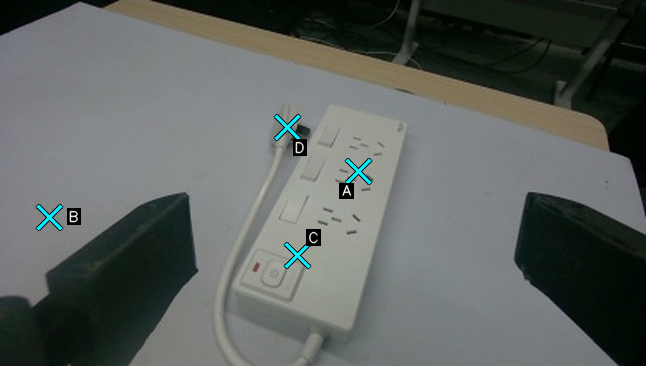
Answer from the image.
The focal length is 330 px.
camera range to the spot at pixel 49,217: 28.1cm.
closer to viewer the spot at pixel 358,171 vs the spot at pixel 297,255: The spot at pixel 297,255.
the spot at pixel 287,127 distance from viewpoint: 31.9cm.
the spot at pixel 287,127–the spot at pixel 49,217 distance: 21.9cm.
